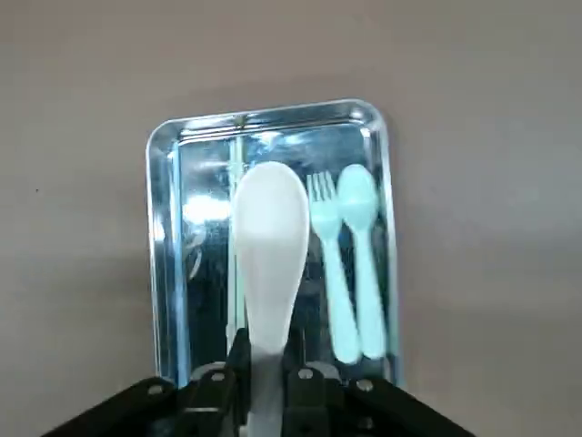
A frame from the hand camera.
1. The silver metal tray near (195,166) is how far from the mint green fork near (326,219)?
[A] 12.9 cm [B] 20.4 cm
[A]
